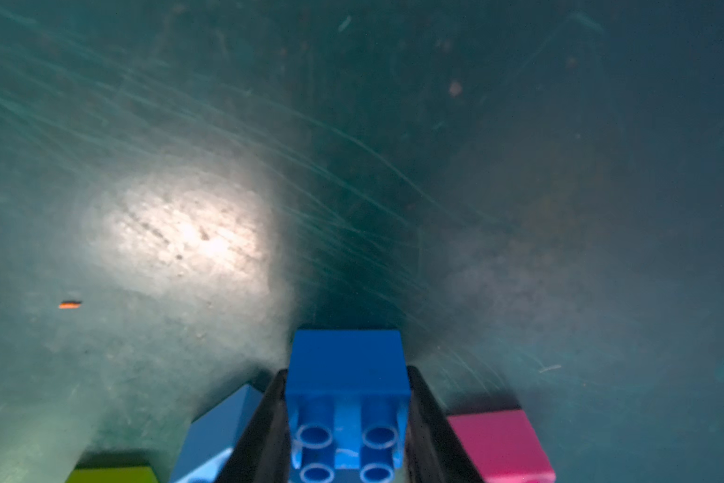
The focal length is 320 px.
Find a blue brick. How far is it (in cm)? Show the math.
Pixel: (348, 380)
Opposite edges: (287, 408), (407, 408)
Apparent span = 407 - 287 = 120 px
True span ≈ 3.0 cm
Depth = focal length * true span / apparent span = 320 * 3.0 / 120 = 8.0 cm
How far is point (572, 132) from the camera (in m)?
0.072
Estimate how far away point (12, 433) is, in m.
0.111
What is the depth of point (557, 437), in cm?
11.9
